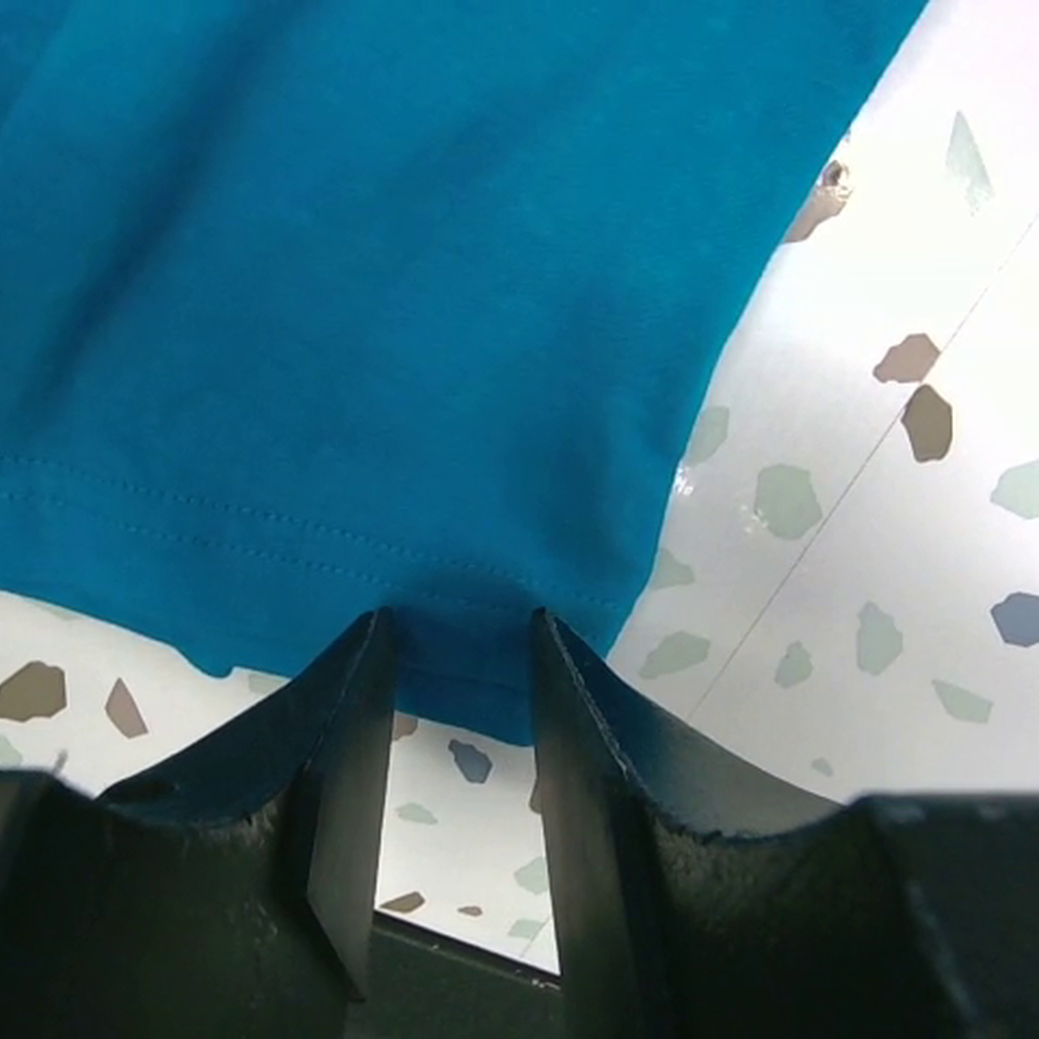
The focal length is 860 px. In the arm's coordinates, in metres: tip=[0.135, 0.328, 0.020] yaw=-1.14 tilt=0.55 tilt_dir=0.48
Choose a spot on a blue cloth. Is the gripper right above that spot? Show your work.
Blue cloth: pixel (221, 325)
Going straight down, the gripper lands at: (460, 629)
Error right in the picture ≈ -0.038 m
Error up in the picture ≈ 0.052 m
Picture right, in the arm's axes = (cos(yaw), sin(yaw)) = (cos(-1.14), sin(-1.14)) = (0.418, -0.909)
Picture up, in the arm's axes = (-sin(yaw), cos(yaw)) = (0.909, 0.418)
Move = error right × picture right + error up × picture up = -0.038 × (0.418, -0.909) + 0.052 × (0.909, 0.418) = (0.031, 0.056) m
New position = tip + move = (0.135, 0.328) + (0.031, 0.056) = (0.166, 0.384) m
Length of the move = √(0.031² + 0.056²) = 0.064 m
Lined up (within 0.02 m)? 0.064 ≥ 0.02, so no
